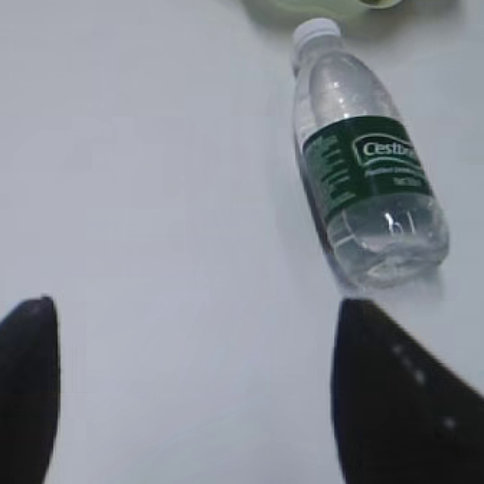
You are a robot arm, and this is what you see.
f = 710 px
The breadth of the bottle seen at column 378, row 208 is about 5.8cm.
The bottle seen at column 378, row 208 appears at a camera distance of 35.6cm.
